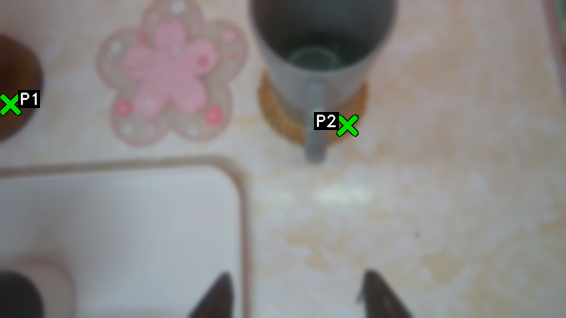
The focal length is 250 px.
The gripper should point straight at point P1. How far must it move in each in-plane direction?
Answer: 0.275 m left and 0.011 m up in the gripper's frame.
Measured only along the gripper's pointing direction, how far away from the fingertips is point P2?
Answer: Point P2: 0.157 m.
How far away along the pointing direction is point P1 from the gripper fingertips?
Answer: Approx. 0.173 m.
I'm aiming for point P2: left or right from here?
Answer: Hmm, right.
